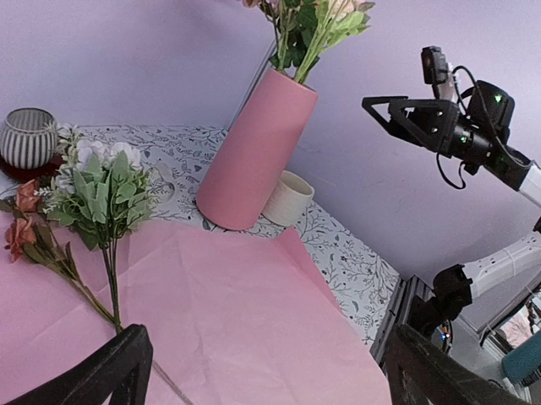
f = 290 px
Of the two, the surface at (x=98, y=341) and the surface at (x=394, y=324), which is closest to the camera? The surface at (x=98, y=341).
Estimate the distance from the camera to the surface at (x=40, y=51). It's 14.0 inches away.
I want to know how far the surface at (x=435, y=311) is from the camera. 19.0 inches.
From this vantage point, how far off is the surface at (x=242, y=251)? The camera is 18.7 inches from the surface at (x=242, y=251).
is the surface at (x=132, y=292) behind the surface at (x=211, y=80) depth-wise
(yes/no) no
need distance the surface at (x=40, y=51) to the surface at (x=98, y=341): About 19.1 inches, straight-line.
